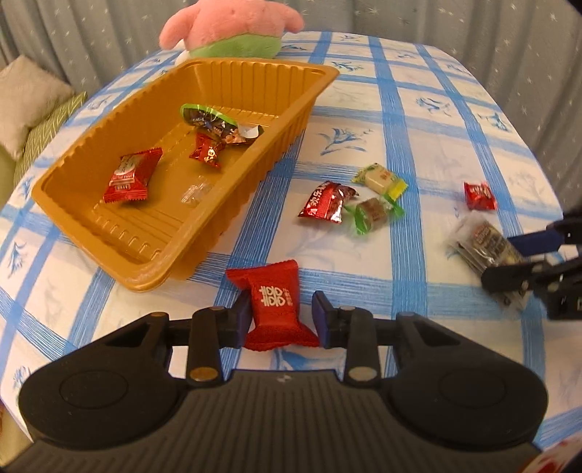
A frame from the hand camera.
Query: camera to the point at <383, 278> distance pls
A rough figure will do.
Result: Around 0.18 m.
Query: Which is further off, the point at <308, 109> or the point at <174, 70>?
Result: The point at <174, 70>.
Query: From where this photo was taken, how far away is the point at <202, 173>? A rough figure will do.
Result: Around 0.25 m.
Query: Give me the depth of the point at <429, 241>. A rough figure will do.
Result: Around 0.19 m.
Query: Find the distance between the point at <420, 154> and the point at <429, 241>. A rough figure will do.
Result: Around 0.11 m.
